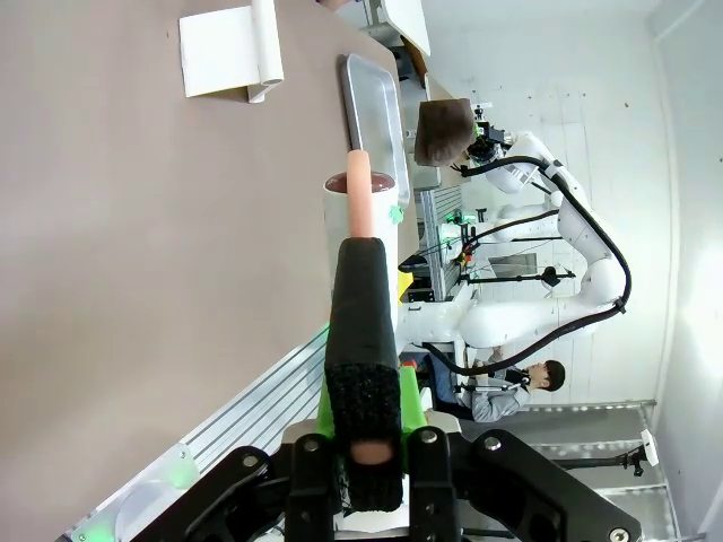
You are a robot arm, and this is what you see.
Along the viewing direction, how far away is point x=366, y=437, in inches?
4.2 inches

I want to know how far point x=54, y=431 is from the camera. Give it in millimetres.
247 millimetres

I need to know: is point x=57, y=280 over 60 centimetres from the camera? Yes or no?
no

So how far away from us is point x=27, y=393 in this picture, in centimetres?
22.9 centimetres

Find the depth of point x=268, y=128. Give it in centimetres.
53.6 centimetres

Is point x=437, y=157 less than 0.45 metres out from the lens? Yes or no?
no

